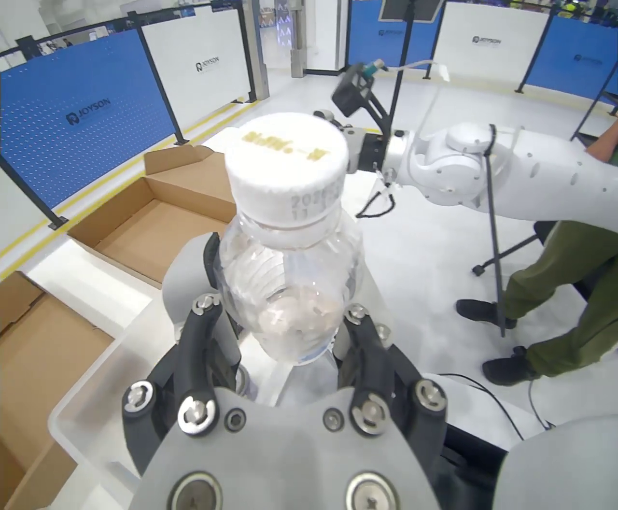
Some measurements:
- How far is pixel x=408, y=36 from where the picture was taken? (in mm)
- 1558 mm
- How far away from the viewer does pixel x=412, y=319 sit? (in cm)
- 113.0 cm
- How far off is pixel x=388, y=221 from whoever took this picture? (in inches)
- 62.4 in
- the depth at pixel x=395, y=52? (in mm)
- 3372 mm
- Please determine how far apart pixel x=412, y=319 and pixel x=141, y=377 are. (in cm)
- 115.1 cm
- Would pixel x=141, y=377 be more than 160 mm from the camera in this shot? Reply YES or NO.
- YES
